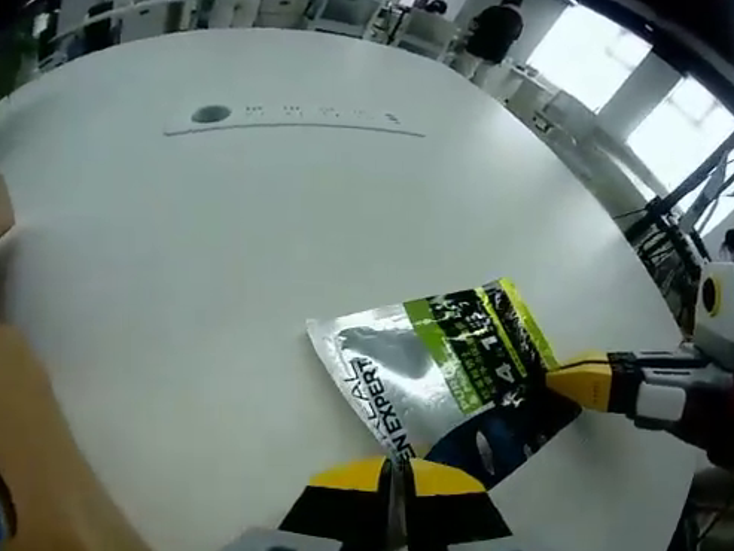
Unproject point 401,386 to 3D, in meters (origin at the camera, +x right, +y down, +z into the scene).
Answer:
(0.017, 0.056, 0.151)

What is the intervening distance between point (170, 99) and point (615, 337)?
1.855 feet

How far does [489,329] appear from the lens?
0.628 feet

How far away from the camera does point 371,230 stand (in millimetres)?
222

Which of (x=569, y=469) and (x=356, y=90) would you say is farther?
(x=356, y=90)

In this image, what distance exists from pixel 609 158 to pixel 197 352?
6.980 feet

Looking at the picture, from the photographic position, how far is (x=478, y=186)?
0.323 m

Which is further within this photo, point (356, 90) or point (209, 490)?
point (356, 90)

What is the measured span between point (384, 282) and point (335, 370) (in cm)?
6.9

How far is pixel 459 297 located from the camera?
0.664 ft

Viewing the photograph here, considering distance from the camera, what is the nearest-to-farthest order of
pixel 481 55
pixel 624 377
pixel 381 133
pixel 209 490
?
1. pixel 209 490
2. pixel 624 377
3. pixel 381 133
4. pixel 481 55

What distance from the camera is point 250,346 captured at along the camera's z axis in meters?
0.146

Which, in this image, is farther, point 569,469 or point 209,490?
point 569,469

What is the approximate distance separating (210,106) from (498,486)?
0.408 meters

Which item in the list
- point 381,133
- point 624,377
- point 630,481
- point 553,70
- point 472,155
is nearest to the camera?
point 624,377

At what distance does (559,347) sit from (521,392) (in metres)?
0.076

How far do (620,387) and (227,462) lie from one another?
213mm

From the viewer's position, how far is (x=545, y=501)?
13.2 cm

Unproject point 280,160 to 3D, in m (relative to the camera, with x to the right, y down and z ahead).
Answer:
(-0.073, -0.097, 0.242)

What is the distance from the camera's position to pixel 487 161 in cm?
38.2

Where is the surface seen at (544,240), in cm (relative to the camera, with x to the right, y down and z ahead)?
(19.4, -4.4, 30.7)

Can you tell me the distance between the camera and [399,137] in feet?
1.090

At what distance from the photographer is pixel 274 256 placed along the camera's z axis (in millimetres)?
183
